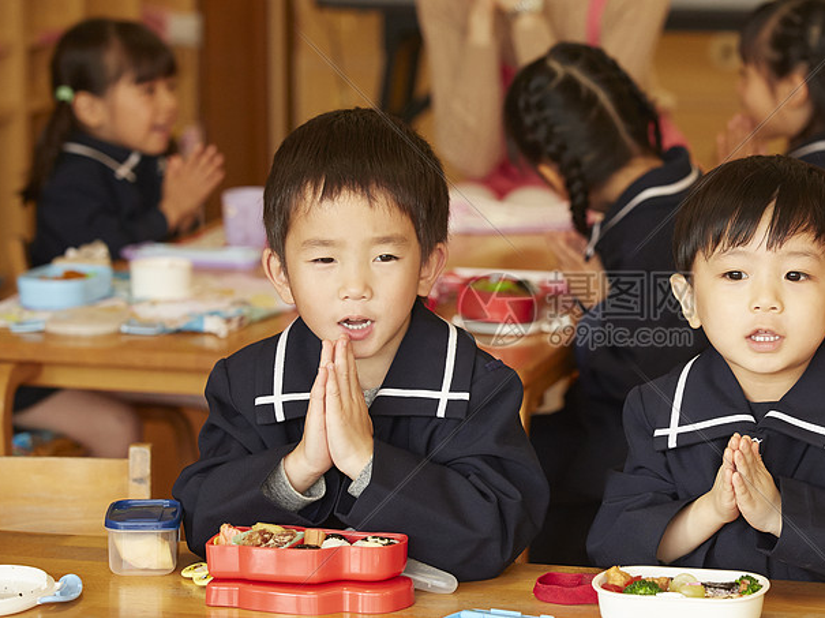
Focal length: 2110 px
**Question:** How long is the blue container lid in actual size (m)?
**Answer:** 0.06 meters

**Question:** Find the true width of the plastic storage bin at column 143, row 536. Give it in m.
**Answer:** 0.06 meters

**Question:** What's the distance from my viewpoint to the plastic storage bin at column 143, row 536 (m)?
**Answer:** 1.77 meters

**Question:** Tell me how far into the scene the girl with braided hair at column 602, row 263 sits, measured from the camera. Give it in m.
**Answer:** 2.67 meters

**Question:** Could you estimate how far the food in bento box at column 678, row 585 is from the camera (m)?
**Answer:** 1.71 meters

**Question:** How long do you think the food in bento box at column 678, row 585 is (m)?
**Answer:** 0.12 meters

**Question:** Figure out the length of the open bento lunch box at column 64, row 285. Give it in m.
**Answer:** 0.12 meters

